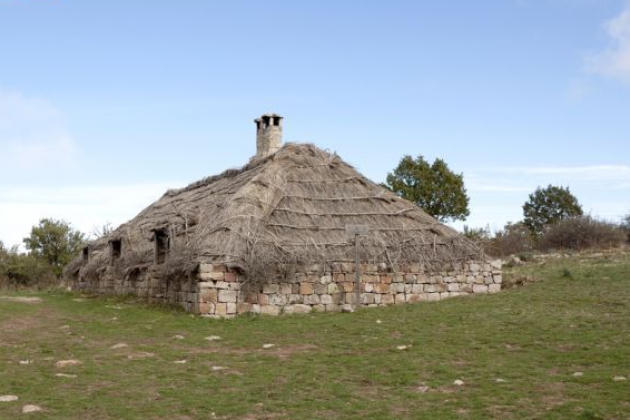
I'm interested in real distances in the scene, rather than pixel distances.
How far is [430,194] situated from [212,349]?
32404 mm

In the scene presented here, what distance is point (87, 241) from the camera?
103 ft

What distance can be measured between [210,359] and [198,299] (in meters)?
5.91

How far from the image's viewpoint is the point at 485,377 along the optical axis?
34.4 ft

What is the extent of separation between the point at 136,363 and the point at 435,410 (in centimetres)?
583

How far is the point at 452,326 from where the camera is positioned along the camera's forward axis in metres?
15.4

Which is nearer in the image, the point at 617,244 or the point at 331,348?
the point at 331,348

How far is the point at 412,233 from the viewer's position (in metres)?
21.5

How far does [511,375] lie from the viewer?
413 inches

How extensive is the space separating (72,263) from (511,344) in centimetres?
2454

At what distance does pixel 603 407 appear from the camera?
8.65m

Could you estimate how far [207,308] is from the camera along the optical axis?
18.3 meters

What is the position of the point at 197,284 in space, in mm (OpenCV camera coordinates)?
(-3271, 2078, 18519)

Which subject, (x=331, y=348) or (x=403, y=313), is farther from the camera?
(x=403, y=313)

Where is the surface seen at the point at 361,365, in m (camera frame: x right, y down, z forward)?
(0.80, 2.72, 11.67)

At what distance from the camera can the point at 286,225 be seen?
20180 mm

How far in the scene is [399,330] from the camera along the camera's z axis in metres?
15.3

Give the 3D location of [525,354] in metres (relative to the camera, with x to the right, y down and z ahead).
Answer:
(3.75, 2.58, 12.06)

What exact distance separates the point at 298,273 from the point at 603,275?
10.3 meters

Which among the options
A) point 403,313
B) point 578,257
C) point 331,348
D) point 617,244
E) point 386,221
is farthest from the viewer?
point 617,244

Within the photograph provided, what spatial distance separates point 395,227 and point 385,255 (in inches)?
54.2

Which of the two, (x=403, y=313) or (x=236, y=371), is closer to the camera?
(x=236, y=371)

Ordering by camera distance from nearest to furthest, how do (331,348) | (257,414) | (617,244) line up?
(257,414) < (331,348) < (617,244)
